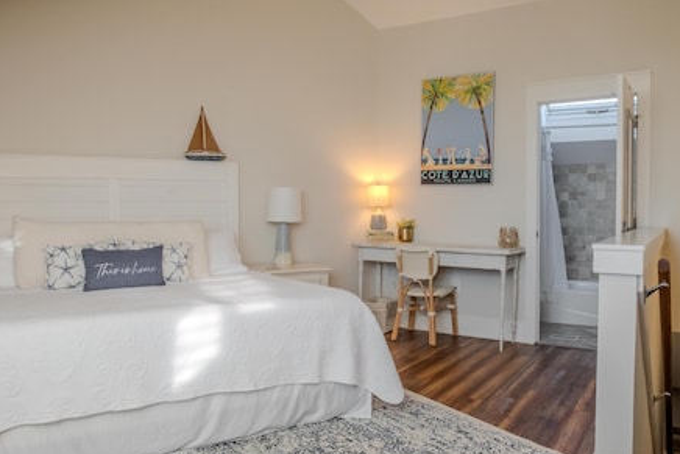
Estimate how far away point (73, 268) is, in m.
3.410
